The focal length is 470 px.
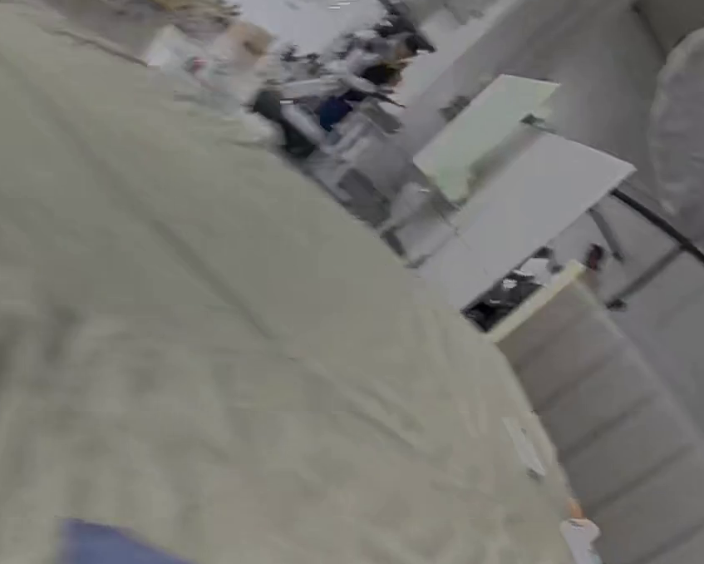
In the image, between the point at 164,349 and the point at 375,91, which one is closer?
the point at 164,349

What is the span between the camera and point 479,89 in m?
5.928

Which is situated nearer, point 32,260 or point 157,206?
point 32,260

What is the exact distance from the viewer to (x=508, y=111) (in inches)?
164.66

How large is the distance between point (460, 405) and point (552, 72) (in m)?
6.704

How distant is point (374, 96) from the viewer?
13.448 feet

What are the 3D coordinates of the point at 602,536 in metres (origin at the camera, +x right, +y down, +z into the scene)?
(0.581, 0.509, 0.859)

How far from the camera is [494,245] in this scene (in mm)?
3369

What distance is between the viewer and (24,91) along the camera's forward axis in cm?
41.3

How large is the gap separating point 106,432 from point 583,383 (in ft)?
3.929

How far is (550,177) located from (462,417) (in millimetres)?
3187

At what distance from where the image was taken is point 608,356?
3.706 feet

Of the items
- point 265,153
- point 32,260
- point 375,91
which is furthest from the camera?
point 375,91

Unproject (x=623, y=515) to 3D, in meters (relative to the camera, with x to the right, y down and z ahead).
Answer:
(0.622, 0.456, 0.856)

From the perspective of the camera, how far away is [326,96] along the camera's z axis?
13.185ft

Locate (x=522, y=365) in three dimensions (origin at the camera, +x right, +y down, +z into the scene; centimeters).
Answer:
(49.6, 21.7, 131.5)

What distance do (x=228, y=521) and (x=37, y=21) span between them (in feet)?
2.939

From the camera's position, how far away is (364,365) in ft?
1.716

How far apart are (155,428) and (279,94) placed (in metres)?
4.092

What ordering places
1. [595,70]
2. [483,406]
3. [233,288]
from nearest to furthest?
[233,288] → [483,406] → [595,70]

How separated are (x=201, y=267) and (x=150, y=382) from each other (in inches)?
6.68

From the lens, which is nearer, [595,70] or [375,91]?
[375,91]

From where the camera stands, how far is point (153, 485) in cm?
19.6
